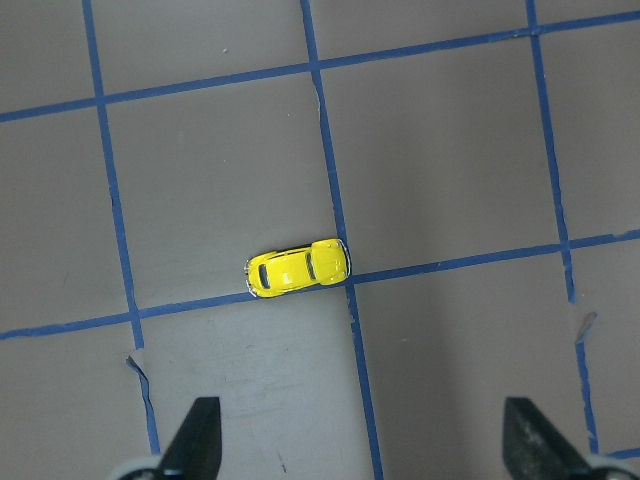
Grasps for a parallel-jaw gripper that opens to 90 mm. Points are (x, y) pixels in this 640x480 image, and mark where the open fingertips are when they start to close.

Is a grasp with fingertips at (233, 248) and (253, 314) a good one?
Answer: No

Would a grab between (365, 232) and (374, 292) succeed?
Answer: No

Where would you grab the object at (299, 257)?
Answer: [[291, 239], [304, 296]]

